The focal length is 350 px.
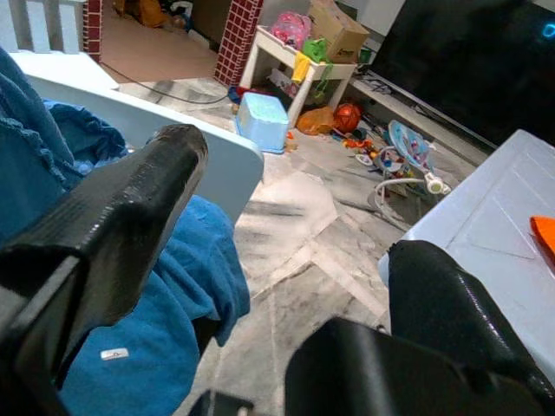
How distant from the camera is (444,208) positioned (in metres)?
0.361

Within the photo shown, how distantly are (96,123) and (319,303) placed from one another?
2.905 ft

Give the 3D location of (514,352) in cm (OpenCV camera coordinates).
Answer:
(4.1, 2.6, 6.0)

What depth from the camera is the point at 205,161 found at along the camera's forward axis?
3.71 inches

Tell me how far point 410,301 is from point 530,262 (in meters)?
0.313

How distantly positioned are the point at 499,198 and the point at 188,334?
391 millimetres

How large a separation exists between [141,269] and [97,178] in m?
0.019

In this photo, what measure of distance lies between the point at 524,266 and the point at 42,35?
53.28 inches

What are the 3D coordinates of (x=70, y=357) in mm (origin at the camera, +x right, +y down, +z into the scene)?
(-35, 27, 60)

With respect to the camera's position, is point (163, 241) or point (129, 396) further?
point (129, 396)

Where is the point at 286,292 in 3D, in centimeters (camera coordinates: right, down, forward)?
(2.9, 26.7, 105.0)

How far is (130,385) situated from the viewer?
0.213 metres

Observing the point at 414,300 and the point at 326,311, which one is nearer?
the point at 414,300

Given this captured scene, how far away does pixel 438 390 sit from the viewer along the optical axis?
0.047 meters

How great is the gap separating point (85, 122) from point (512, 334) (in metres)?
0.292

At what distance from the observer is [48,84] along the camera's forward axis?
14.23 inches

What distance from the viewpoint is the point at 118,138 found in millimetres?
285

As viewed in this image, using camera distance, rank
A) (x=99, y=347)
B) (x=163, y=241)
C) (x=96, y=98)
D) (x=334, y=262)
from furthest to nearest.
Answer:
(x=334, y=262)
(x=96, y=98)
(x=99, y=347)
(x=163, y=241)

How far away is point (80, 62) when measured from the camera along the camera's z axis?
1.210 m

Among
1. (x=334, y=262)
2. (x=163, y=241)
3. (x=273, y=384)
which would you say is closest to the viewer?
(x=163, y=241)

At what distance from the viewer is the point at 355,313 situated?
3.391 ft

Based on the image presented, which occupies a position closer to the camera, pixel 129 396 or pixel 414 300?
pixel 414 300

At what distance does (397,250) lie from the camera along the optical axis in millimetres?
103
